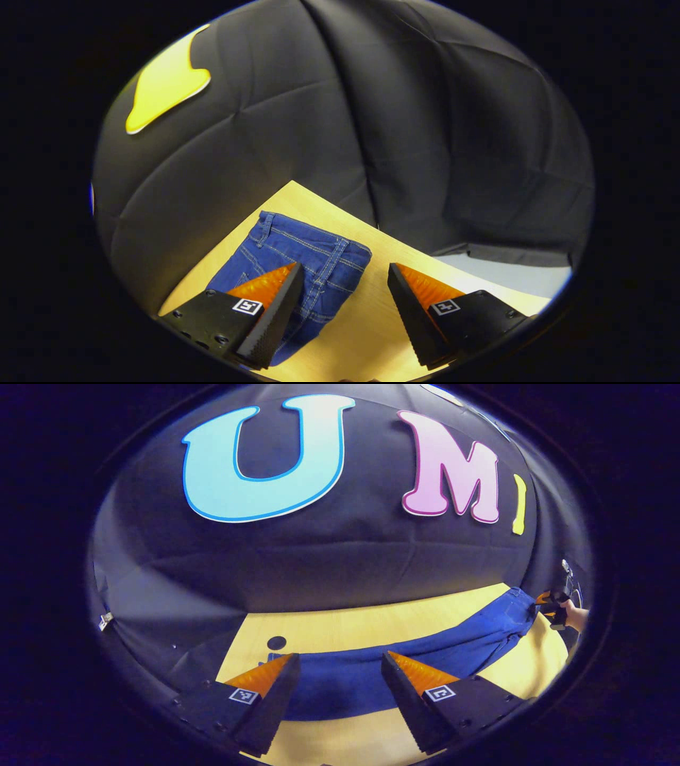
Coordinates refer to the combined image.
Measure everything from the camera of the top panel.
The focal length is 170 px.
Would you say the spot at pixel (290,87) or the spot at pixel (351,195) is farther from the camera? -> spot at pixel (351,195)
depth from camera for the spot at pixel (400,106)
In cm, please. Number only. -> 33.6
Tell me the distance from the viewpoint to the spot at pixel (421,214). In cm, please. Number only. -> 50.3
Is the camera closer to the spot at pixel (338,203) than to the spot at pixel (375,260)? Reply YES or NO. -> NO
